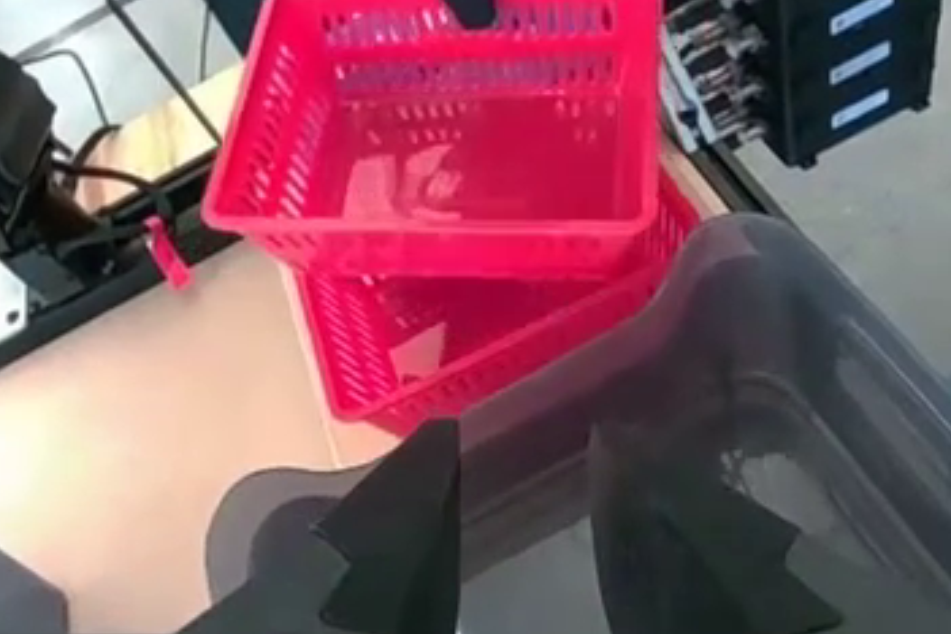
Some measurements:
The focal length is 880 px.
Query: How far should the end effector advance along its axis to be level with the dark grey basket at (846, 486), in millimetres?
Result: ~160mm
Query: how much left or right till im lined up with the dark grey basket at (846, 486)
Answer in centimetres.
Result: 12.4cm right
